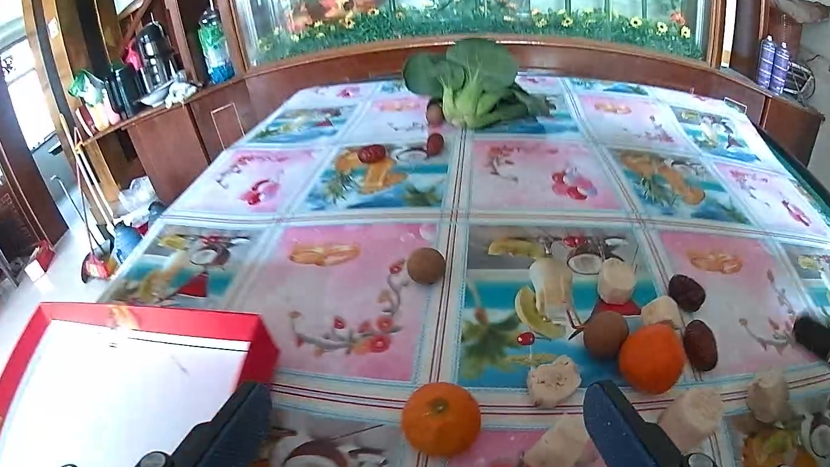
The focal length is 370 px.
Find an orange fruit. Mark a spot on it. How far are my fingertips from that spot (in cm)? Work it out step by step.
Where the fingertips would meet: pixel (425, 375), depth ≈ 13.1 cm
Orange fruit: pixel (442, 415), depth ≈ 13.4 cm
Ahead = object depth - fingertip depth = 13.4 - 13.1 = 0.3 cm
Right of the fingertips ≈ 0.6 cm
Down from the fingertips ≈ 1.7 cm
Straight-line distance = √(ahead² + right² + down²) = √(0.3² + 0.6² + 1.7²) = 1.8 cm
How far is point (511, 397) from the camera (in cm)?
16.4
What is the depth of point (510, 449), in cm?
14.6
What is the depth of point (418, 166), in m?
0.329
